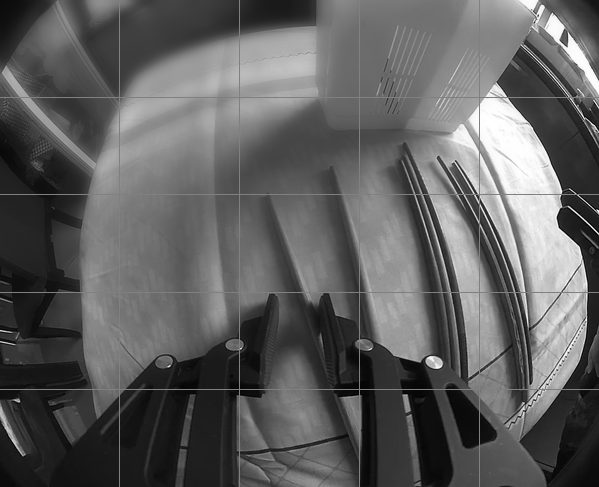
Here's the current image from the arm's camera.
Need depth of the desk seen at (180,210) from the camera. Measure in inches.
5.7
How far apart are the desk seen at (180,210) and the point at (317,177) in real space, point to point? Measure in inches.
3.8
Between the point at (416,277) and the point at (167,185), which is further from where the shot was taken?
point at (167,185)
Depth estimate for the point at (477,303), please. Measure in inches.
4.9
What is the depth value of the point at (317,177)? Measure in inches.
5.8
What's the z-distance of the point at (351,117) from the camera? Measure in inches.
5.7
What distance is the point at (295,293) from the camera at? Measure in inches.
5.1
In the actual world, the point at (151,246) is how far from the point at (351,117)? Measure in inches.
6.7
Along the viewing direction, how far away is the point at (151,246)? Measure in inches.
5.4
